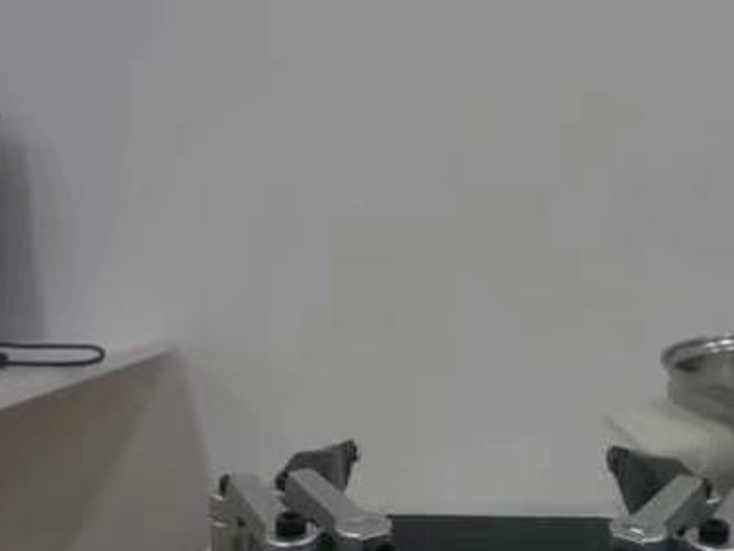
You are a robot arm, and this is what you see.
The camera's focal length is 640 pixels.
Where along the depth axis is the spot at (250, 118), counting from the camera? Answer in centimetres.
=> 71.5 centimetres
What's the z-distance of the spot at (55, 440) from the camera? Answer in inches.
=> 30.8 inches
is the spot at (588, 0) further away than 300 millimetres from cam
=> yes
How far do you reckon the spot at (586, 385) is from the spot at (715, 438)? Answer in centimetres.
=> 36.6 centimetres
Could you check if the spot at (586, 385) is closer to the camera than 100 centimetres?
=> yes
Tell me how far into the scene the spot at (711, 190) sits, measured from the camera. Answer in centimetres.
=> 61.6 centimetres
